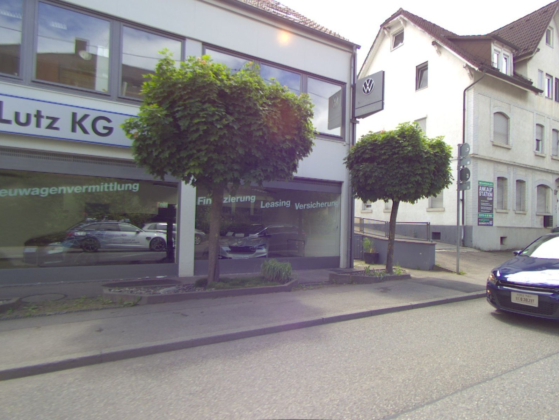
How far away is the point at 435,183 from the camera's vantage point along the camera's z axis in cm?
896

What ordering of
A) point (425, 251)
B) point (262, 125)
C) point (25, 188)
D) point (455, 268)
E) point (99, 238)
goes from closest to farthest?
point (262, 125)
point (455, 268)
point (425, 251)
point (25, 188)
point (99, 238)

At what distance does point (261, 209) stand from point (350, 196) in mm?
6685

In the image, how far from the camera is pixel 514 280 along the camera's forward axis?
5228 mm

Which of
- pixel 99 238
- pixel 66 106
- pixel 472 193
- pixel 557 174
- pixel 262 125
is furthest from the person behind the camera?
pixel 557 174

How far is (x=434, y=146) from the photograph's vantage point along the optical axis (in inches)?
338

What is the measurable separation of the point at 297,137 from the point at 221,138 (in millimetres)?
1588

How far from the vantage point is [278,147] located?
659cm

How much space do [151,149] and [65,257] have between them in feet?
13.0

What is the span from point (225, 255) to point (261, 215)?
25.3ft

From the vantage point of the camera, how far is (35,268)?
7945 mm

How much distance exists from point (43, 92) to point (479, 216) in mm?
16564

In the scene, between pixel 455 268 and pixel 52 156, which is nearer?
pixel 52 156

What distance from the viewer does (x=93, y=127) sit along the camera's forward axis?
811cm

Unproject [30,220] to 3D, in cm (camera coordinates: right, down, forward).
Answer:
(-882, 37, 1280)

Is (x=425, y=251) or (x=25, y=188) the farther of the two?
(x=25, y=188)

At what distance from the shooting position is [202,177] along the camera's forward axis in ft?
23.4

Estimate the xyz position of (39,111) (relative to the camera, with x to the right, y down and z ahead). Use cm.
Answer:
(-510, -201, 768)

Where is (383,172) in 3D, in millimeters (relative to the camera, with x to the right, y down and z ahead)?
(2613, -902, 8492)

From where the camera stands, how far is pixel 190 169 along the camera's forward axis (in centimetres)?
656

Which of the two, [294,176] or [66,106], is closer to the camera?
[66,106]

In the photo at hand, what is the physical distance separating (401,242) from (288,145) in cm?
692

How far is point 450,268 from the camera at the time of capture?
9503 millimetres
